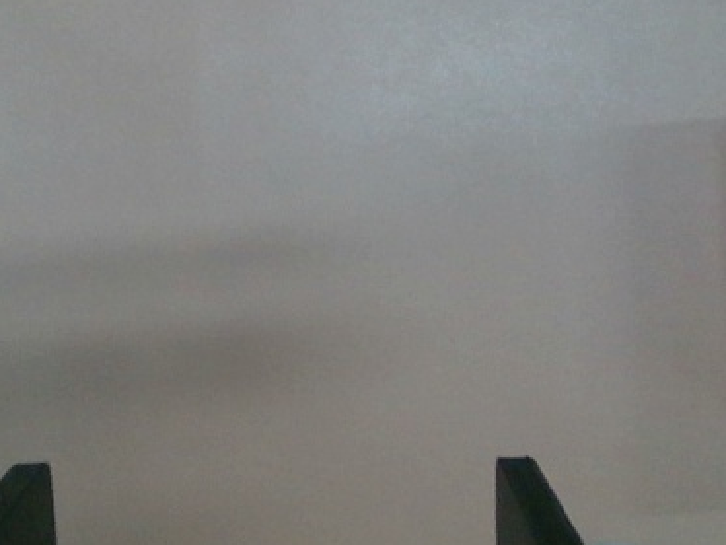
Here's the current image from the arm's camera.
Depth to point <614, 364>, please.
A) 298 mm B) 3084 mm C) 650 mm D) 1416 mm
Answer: C)
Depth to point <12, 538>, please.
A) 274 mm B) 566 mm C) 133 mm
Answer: C)
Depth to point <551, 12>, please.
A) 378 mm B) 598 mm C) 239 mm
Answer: B)
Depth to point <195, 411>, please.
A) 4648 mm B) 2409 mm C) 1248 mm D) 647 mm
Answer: D)
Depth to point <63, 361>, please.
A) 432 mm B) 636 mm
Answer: B)
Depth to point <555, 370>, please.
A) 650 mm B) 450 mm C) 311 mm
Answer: A)
